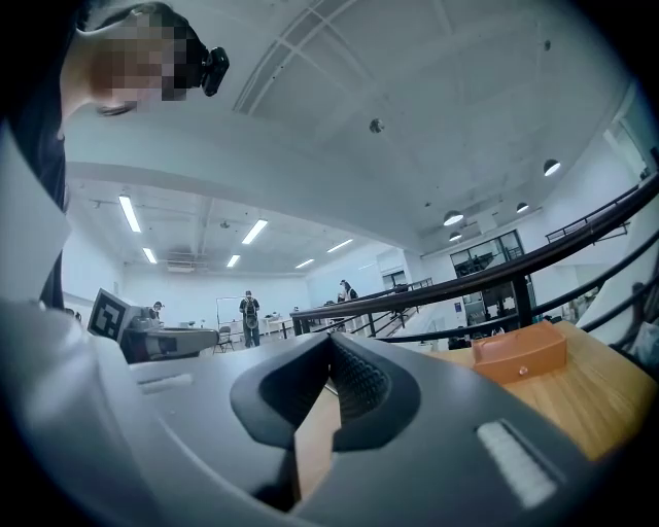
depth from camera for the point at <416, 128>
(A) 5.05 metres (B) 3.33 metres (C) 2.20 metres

(C) 2.20 metres

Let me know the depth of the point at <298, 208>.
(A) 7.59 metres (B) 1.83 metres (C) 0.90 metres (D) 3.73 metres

(B) 1.83 metres

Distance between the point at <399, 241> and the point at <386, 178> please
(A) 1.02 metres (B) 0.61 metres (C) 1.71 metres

(C) 1.71 metres

